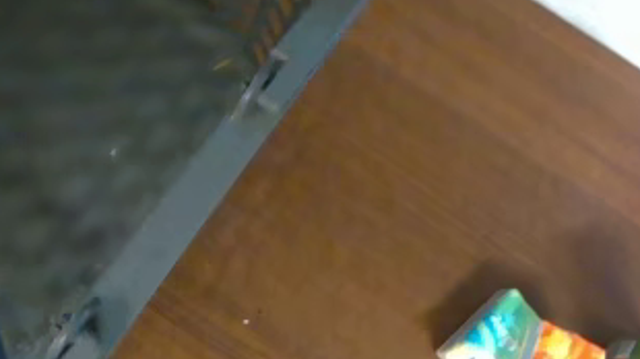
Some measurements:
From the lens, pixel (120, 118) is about 18.8 inches away.
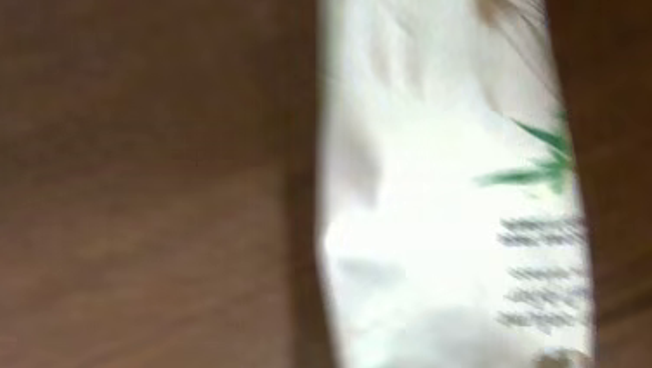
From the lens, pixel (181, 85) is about 6.2 inches away.
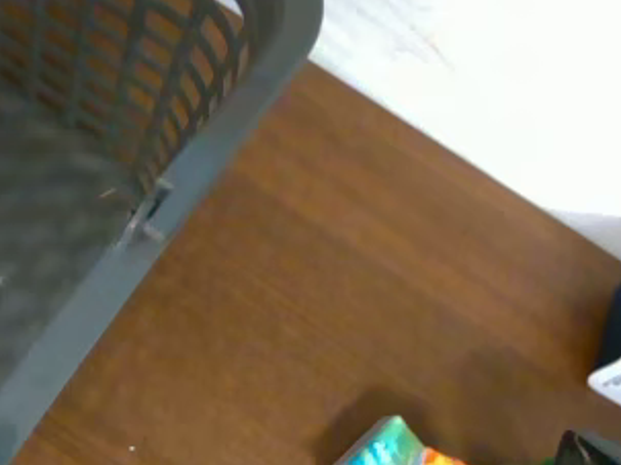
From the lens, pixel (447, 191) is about 25.4 inches away.
